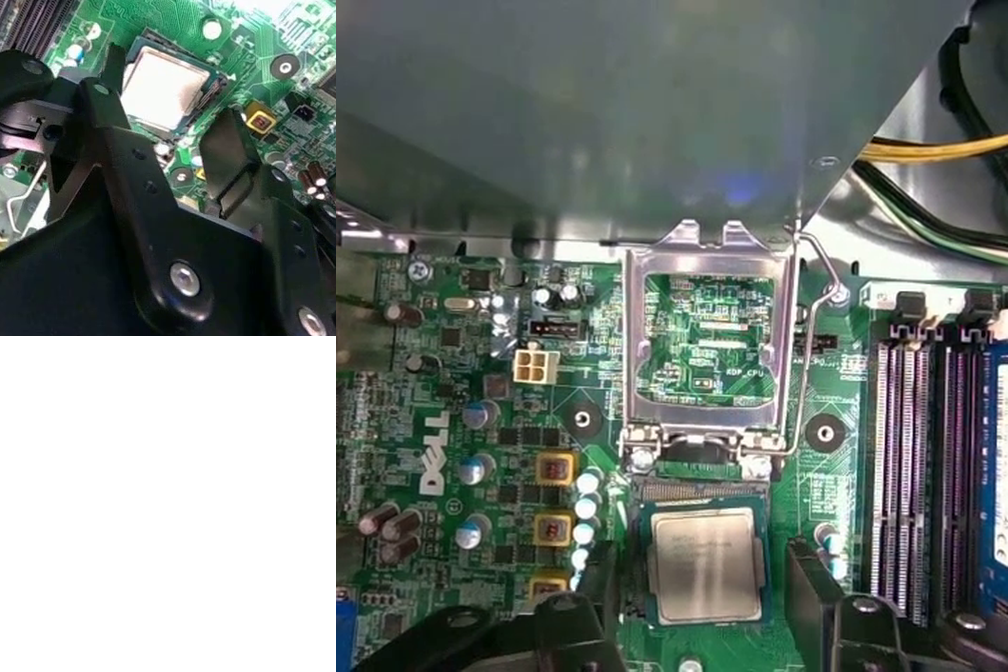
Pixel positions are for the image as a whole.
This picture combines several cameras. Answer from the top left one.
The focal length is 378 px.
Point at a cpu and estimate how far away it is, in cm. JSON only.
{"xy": [161, 87], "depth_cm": 15.8}
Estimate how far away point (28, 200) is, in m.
0.182
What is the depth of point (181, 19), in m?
0.147
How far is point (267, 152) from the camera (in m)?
0.186
